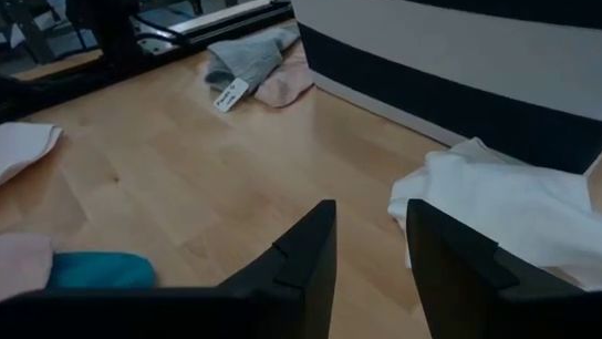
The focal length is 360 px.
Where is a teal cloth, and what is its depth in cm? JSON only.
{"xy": [82, 269], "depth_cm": 27.7}
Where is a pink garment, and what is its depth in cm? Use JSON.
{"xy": [288, 81], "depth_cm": 52.6}
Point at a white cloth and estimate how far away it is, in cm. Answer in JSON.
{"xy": [522, 203], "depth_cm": 26.3}
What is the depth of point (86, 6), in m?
0.508
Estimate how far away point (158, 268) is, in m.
0.295
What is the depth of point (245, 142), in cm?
42.4
